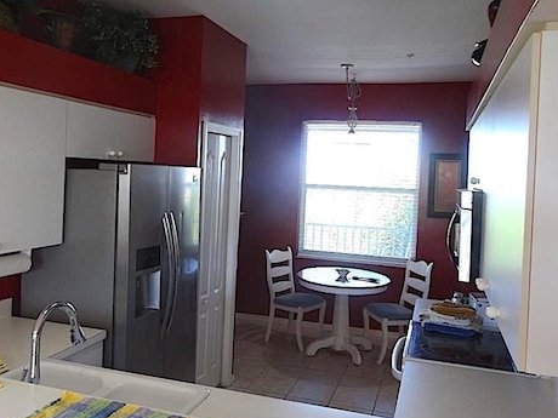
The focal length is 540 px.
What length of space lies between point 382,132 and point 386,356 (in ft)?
7.26

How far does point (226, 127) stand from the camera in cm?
375

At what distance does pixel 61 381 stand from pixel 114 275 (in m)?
0.63

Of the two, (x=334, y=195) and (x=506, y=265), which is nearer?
(x=506, y=265)

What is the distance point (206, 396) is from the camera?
5.90 feet

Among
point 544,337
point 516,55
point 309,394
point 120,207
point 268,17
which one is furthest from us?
point 309,394

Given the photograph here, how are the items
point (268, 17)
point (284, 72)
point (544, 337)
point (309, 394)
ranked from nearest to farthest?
1. point (544, 337)
2. point (268, 17)
3. point (309, 394)
4. point (284, 72)

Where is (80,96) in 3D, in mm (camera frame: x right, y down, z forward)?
(-1017, -578, 2694)

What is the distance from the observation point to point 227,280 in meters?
4.05

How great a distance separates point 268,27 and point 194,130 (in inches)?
34.1

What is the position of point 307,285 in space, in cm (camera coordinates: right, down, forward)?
(25, 69, 496)

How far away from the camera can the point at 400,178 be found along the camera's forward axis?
18.3ft

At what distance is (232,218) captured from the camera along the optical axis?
13.3 ft

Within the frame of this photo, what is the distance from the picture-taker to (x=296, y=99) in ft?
19.0

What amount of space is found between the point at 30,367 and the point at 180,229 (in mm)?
1361

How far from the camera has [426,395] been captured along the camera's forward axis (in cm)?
209

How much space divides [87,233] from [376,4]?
6.60ft

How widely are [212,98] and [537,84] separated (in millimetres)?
2685

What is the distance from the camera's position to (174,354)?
3082mm

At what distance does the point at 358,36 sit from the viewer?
3.74 meters

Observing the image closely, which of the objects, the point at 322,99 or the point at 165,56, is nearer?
the point at 165,56

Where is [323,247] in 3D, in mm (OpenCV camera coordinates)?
(468, 411, 5825)

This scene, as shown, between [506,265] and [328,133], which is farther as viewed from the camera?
[328,133]
